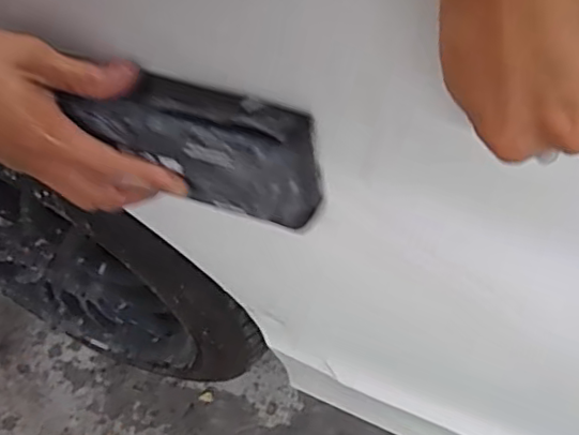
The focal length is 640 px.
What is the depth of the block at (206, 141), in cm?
39.0
